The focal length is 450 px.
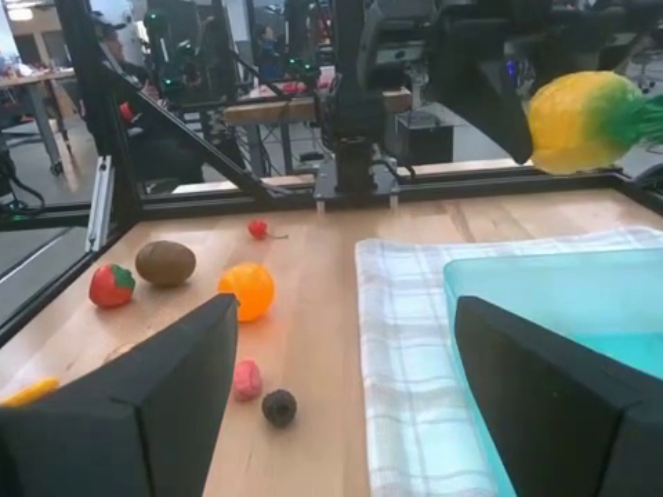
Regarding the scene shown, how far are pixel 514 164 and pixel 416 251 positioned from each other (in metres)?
0.349

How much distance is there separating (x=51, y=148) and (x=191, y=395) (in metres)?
4.481

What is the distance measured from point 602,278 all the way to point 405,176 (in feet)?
1.287

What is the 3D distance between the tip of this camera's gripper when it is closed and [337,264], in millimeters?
398

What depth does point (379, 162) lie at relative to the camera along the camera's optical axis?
0.663 meters

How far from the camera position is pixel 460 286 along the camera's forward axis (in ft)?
1.106

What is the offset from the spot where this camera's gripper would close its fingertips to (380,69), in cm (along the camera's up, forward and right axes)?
(12.6, 16.1, 2.4)

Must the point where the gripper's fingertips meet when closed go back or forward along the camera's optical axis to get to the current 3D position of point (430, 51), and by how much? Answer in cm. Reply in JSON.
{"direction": "forward", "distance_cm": 15.8}

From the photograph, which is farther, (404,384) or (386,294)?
(386,294)

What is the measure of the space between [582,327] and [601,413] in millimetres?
335

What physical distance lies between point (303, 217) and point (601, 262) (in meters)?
0.394

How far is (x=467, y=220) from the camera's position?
589 millimetres

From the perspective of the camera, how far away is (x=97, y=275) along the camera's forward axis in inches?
17.54

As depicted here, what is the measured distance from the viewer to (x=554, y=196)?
2.091 ft

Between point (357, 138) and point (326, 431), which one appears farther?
point (357, 138)

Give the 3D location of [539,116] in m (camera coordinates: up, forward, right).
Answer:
(0.070, 0.240, 0.109)

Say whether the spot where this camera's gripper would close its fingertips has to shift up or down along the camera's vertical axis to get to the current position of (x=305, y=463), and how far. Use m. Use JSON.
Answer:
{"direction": "down", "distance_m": 0.117}

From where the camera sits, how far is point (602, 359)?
0.244 ft

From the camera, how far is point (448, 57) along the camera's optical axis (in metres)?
0.265

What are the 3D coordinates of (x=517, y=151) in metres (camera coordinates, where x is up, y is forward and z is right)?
(0.055, 0.255, 0.104)

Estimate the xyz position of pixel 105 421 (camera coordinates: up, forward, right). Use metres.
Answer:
(-0.020, 0.049, -0.026)

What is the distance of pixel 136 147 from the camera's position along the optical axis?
67.2 centimetres

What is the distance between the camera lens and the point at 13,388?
0.353m

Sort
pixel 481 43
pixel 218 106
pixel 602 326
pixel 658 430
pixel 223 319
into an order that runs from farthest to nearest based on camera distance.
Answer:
1. pixel 218 106
2. pixel 602 326
3. pixel 481 43
4. pixel 223 319
5. pixel 658 430

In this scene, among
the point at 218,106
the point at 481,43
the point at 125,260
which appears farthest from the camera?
the point at 218,106

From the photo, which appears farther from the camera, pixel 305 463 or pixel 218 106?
pixel 218 106

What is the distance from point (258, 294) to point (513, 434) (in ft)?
1.089
